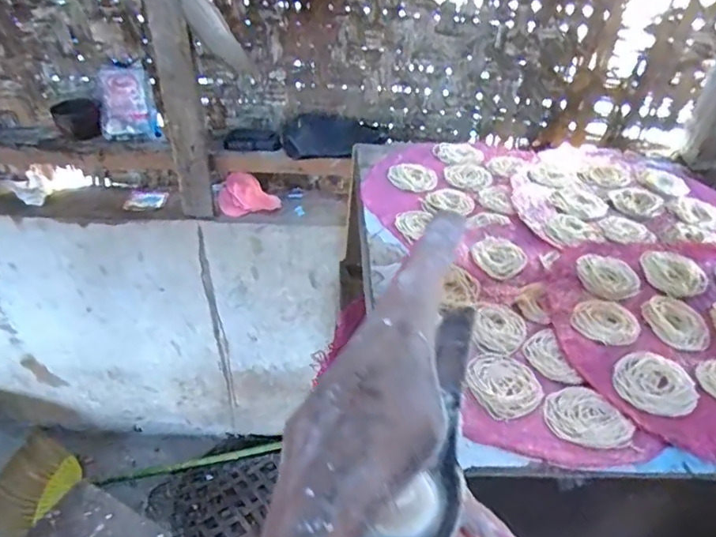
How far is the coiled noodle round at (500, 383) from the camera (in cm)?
53.7
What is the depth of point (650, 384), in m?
0.540
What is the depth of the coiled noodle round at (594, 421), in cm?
51.7
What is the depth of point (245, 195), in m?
1.089
